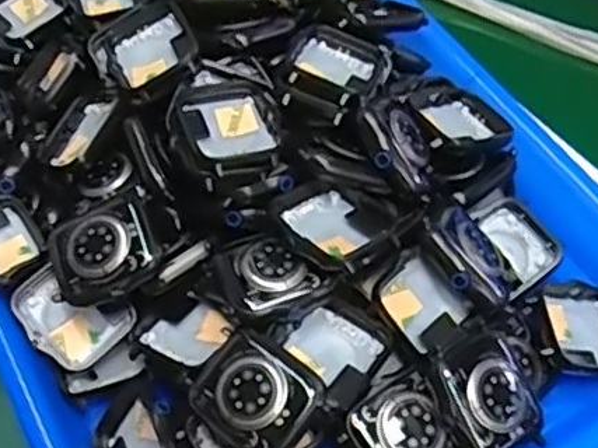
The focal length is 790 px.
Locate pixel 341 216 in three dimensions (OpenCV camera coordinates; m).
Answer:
(0.016, -0.003, 0.315)

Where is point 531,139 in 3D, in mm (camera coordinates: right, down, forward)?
(105, -38, 364)

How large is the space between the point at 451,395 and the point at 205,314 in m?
0.104

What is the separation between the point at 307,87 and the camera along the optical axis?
31.8 cm

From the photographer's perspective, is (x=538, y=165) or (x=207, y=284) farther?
(x=538, y=165)

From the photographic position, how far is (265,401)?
0.875 feet

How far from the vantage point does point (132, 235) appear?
299 millimetres

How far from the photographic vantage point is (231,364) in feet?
0.908

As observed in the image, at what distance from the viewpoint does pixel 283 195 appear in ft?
1.018

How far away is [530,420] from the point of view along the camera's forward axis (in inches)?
11.21

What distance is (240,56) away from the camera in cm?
34.5

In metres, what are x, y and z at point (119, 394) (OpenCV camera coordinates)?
(-0.069, 0.066, 0.299)

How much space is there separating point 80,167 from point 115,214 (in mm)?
32

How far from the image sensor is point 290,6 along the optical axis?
1.243 ft

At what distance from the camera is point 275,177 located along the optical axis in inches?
12.20

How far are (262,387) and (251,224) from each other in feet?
0.233

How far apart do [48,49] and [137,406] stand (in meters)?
0.182

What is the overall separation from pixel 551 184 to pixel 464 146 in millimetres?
46

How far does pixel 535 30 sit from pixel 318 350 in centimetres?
23.5

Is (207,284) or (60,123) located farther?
(60,123)
